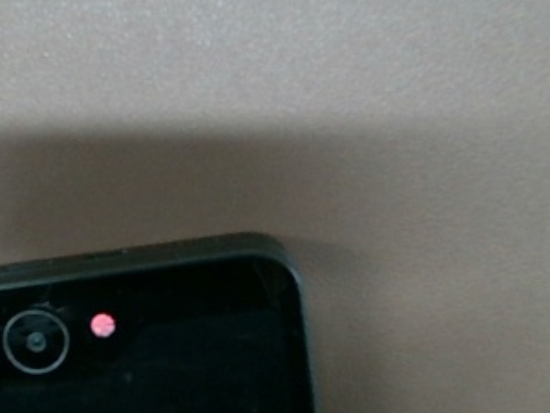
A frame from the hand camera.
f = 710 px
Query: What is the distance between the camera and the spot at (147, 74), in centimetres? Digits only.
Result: 13.0
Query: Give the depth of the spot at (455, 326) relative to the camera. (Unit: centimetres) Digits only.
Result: 14.7
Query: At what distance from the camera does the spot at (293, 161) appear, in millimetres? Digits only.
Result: 137
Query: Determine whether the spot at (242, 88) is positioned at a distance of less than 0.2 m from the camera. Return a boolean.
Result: True
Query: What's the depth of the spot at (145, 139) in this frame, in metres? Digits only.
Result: 0.132
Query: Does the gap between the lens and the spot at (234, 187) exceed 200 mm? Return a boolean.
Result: False
